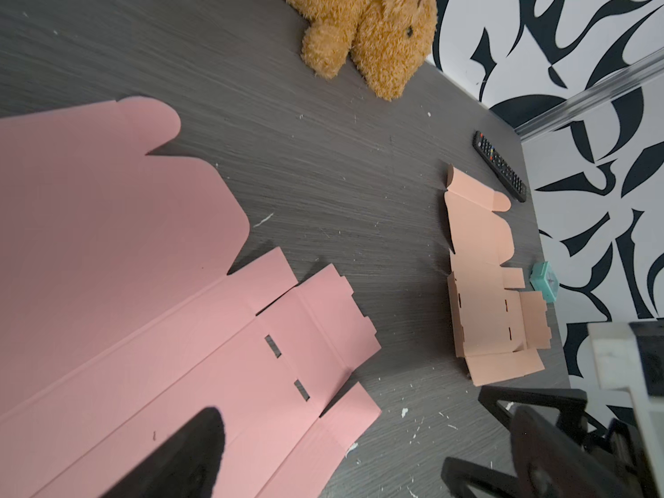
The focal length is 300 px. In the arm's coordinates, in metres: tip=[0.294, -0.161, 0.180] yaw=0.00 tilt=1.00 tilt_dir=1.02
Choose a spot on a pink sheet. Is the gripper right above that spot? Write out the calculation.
Pink sheet: at (95, 330)
Going straight down, the gripper lands at: (213, 394)
Offset right in the image ≈ -0.073 m
Offset up in the image ≈ 0.037 m
Image right, in the arm's axes = (cos(yaw), sin(yaw)) = (cos(0.00), sin(0.00)) = (1.000, 0.000)
Image up, in the arm's axes = (-sin(yaw), cos(yaw)) = (0.000, 1.000)
Move = offset right × image right + offset up × image up = -0.073 × (1.000, 0.000) + 0.037 × (0.000, 1.000) = (-0.073, 0.037) m
New position = tip + move = (0.294, -0.161) + (-0.073, 0.037) = (0.221, -0.124) m
Length of the move = √((-0.073)² + 0.037²) = 0.082 m
Lined up (within 0.02 m)? 0.082 ≥ 0.02, so no
